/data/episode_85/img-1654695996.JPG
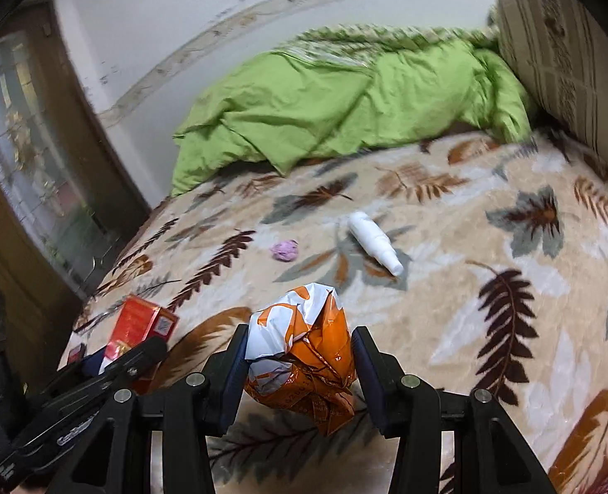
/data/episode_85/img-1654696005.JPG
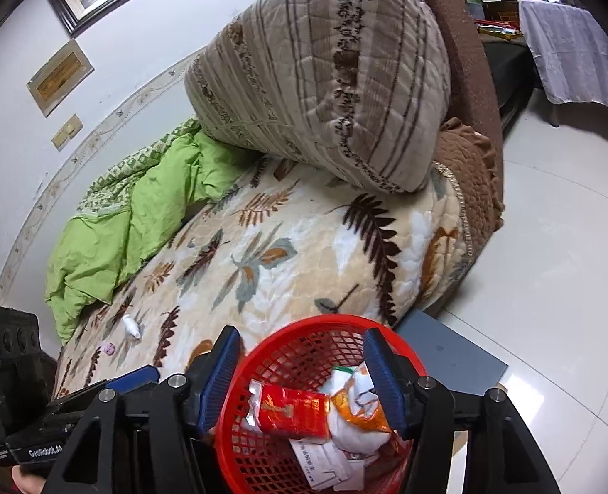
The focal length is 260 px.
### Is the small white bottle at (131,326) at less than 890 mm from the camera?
yep

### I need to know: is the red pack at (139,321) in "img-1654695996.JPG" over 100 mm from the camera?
yep

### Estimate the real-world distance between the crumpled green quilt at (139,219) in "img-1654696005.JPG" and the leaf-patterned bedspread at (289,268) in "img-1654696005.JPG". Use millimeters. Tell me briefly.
The distance is about 697 mm.

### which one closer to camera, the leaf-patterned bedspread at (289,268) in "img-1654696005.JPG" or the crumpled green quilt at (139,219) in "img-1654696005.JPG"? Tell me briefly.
The leaf-patterned bedspread.

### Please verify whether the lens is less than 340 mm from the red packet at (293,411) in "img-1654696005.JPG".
yep

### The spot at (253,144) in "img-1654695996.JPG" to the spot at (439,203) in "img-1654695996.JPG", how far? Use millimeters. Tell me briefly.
It comes to 430 mm.

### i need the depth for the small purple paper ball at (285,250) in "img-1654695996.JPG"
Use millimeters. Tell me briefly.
Close to 327 mm.

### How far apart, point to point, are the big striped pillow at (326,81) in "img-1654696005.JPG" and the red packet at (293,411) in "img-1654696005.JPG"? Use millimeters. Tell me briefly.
Estimated: 353 mm.

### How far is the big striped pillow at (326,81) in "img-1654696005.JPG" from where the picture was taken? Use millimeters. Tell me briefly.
Looks like 239 mm.

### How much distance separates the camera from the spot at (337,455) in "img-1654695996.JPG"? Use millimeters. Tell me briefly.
The spot at (337,455) in "img-1654695996.JPG" sits about 129 mm away.

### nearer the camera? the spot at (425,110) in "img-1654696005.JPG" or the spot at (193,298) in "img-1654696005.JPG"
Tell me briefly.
The nearer one is the spot at (425,110) in "img-1654696005.JPG".

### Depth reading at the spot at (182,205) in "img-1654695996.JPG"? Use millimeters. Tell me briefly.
Estimated at 683 mm.

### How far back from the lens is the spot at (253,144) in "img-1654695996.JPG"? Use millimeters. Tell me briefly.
The camera is 557 mm from the spot at (253,144) in "img-1654695996.JPG".

